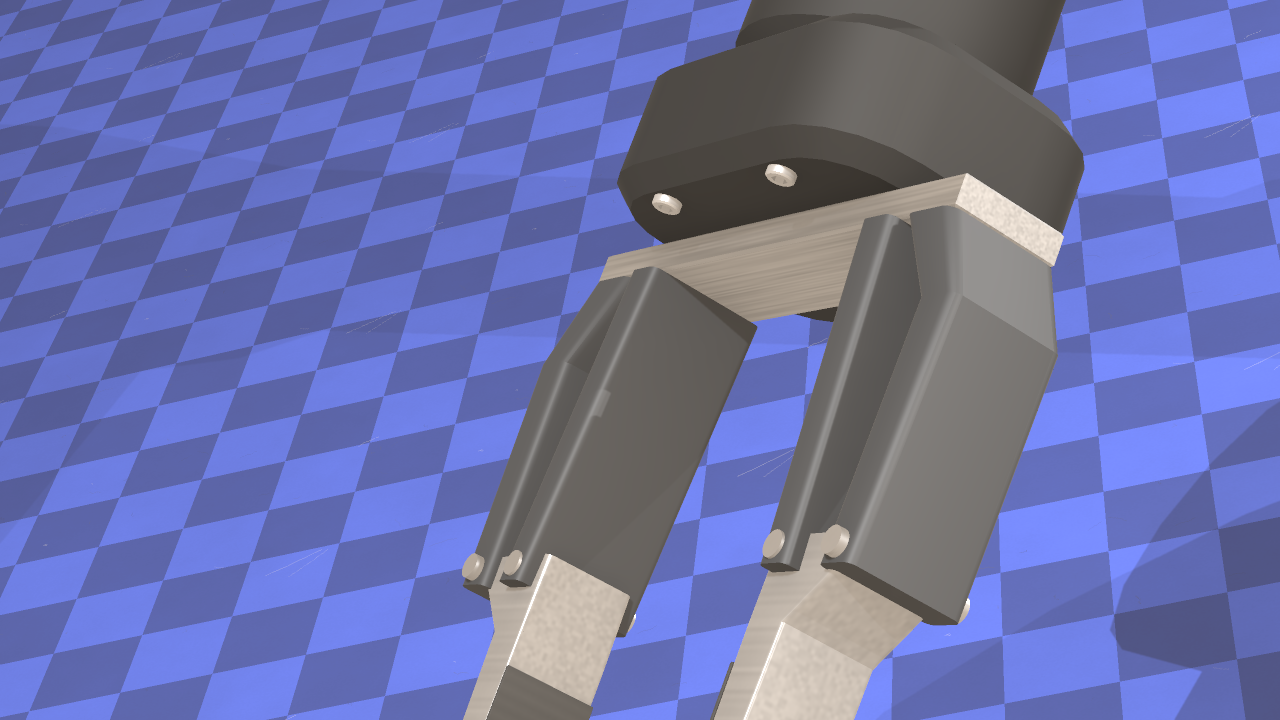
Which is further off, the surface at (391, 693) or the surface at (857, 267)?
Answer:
The surface at (391, 693).
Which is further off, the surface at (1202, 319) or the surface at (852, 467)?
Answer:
The surface at (1202, 319).
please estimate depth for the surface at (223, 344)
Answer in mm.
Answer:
1265 millimeters.
